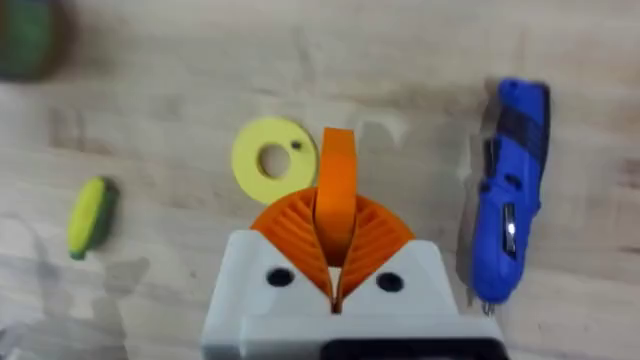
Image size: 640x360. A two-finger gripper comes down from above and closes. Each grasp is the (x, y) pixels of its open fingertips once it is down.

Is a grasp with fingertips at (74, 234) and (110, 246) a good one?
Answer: Yes

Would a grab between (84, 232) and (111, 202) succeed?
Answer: No

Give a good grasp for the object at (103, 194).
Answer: [[77, 192], [123, 193]]

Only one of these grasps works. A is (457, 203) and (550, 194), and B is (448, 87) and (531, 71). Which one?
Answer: A

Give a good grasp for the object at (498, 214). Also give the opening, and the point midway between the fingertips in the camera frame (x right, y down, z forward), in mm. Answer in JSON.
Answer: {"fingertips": [[465, 187], [545, 196]], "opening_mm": 75, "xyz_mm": [176, 18, 357]}

